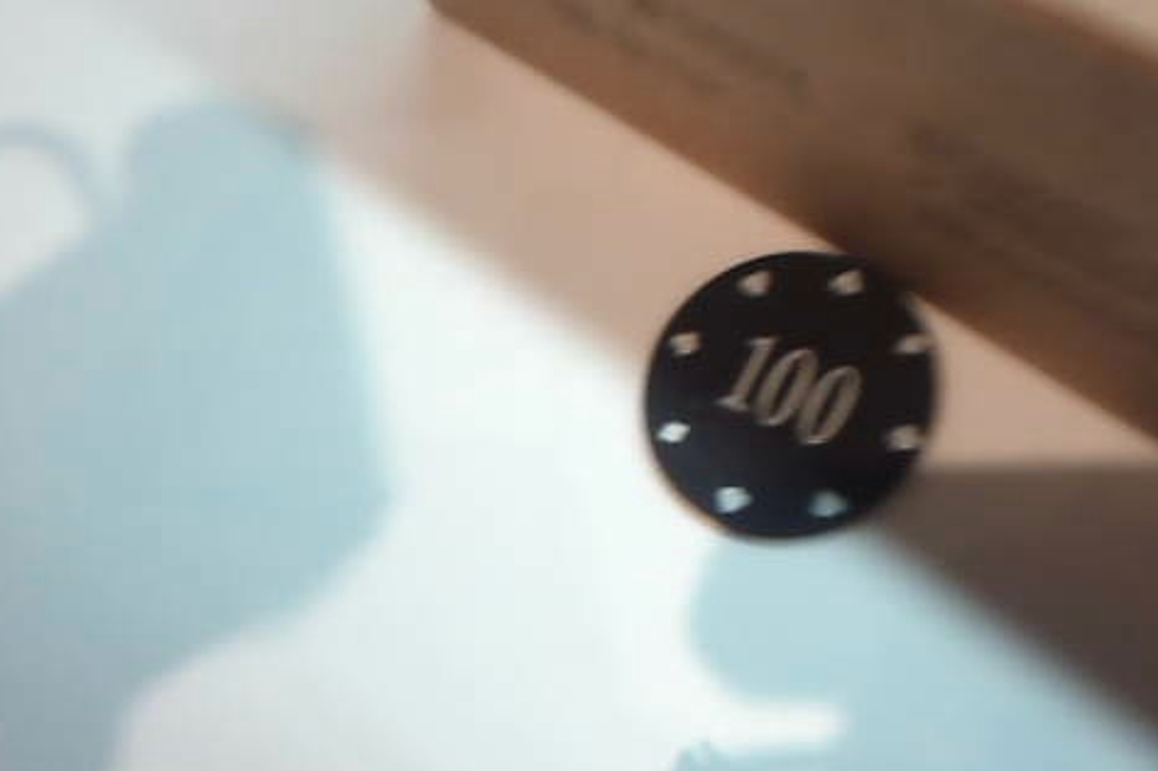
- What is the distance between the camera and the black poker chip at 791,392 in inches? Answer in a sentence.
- The z-distance from the camera to the black poker chip at 791,392 is 5.6in.
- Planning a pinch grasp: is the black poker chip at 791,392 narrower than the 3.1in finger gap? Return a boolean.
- True
